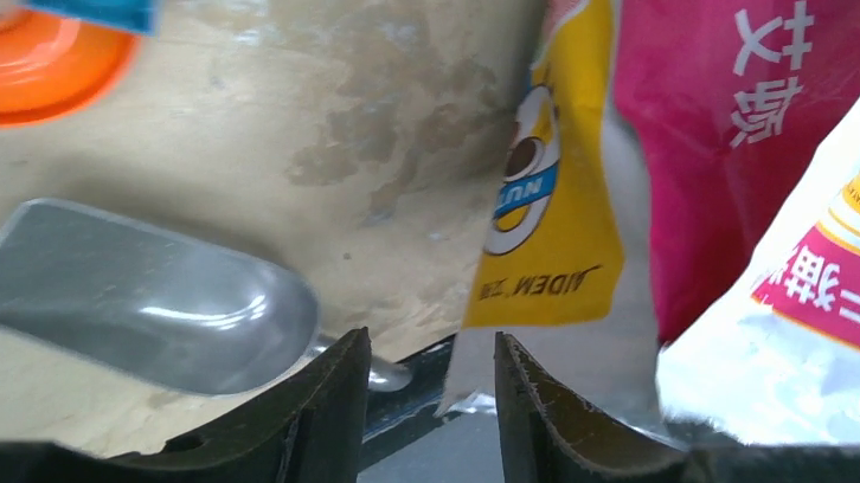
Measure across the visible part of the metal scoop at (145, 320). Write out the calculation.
True size ≈ 7.0 cm
Edges: (129, 373), (172, 233)
Size in pixels = √((172 - 129)² + (373 - 233)²) = 146 px
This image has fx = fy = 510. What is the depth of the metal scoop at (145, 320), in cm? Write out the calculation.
Distance = focal length × true size / size in pixels = 510 × 7.0 / 146 = 24.5 cm
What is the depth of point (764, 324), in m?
0.16
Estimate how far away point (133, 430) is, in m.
0.29
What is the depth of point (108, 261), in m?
0.23
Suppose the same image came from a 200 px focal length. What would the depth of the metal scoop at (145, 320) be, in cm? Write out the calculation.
Distance = focal length × true size / size in pixels = 200 × 7.0 / 146 = 9.6 cm
